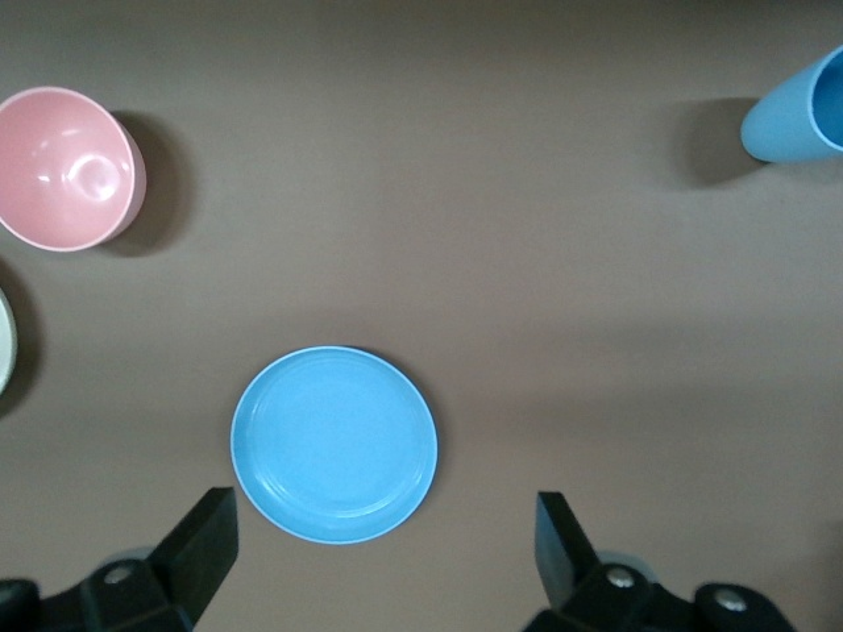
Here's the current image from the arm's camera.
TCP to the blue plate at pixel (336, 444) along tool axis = 335 mm
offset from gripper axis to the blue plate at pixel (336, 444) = 74 mm left and 106 mm down
